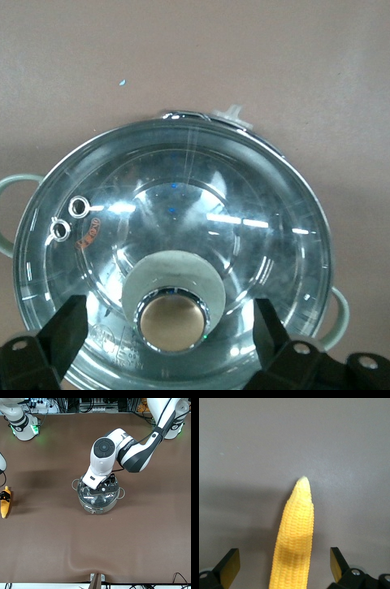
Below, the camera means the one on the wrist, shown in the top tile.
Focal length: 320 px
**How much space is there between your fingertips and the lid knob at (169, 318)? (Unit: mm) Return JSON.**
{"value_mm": 16}

